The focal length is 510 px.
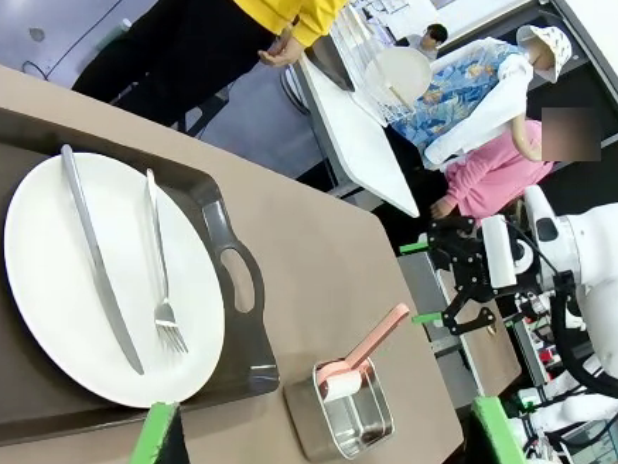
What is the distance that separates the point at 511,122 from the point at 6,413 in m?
2.002

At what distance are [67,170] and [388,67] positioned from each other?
4.742 ft

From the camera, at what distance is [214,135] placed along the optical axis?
2490mm

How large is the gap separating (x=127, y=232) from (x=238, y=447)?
9.86 inches

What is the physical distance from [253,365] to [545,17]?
3875 mm

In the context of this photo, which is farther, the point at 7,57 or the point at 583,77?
the point at 583,77

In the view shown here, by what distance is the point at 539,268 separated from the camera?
55.4 centimetres

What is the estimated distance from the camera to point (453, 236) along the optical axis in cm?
62.6

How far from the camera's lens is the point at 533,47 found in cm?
189.3

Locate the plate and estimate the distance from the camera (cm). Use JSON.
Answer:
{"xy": [55, 272], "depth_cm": 39.9}

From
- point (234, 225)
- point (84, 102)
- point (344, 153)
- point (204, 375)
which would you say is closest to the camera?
point (204, 375)

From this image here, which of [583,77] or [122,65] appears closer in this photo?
[122,65]

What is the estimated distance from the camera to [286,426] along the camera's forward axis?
1.920ft

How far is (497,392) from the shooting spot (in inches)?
83.39

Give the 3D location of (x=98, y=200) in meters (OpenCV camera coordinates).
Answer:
(-0.207, -0.034, 0.477)

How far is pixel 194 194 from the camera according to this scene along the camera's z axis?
63.6cm

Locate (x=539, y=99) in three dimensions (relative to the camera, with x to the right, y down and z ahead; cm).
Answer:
(173.2, -102.6, 354.4)

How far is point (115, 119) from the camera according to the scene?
0.581 meters
